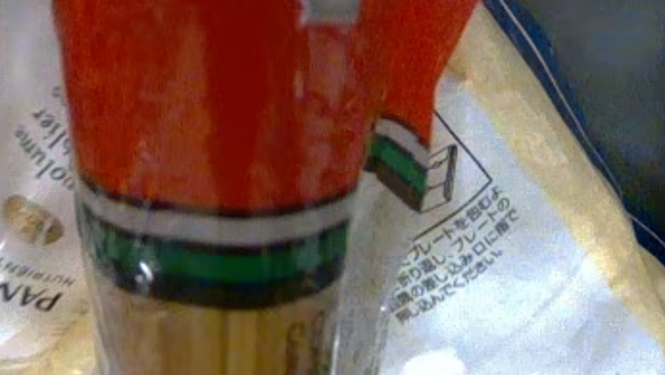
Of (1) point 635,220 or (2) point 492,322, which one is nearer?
(2) point 492,322

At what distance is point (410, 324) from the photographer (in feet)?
0.428

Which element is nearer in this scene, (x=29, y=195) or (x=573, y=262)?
(x=29, y=195)

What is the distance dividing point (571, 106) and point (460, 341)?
0.193ft

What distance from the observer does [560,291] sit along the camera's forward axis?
13.6 cm

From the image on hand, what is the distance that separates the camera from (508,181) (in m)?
0.129

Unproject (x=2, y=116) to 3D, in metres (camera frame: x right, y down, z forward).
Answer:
(-0.062, -0.014, 0.110)

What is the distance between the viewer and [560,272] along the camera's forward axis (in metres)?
0.135

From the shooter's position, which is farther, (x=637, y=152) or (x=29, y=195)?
(x=637, y=152)

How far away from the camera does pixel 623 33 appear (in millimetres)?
149

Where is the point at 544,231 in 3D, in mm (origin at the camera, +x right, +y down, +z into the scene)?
(41, 9, 133)

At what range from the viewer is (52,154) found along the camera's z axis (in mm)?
111

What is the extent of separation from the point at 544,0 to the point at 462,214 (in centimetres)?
5.1

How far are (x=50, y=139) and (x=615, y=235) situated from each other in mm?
115

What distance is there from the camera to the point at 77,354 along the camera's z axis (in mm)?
118

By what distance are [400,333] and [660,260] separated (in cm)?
7.1

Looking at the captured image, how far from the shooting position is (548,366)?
0.140 m
